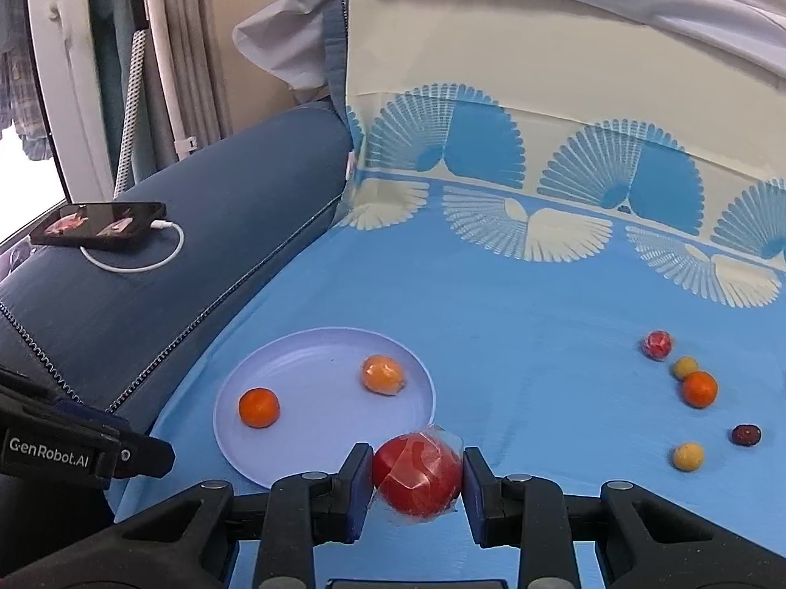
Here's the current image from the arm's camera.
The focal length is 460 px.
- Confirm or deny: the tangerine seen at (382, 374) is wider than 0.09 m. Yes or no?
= No.
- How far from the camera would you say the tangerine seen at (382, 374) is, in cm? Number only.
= 41.4
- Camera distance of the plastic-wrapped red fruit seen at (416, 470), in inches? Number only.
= 5.0
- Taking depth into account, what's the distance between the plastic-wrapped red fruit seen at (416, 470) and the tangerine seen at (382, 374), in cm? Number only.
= 29.0
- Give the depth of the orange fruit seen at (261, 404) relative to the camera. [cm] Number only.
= 38.2
